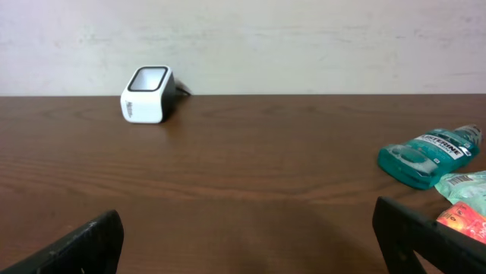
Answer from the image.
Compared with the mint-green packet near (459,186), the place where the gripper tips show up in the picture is lower.
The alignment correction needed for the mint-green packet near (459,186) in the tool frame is 10.8 inches right and 4.5 inches down.
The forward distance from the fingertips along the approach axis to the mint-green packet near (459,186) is 7.2 inches.
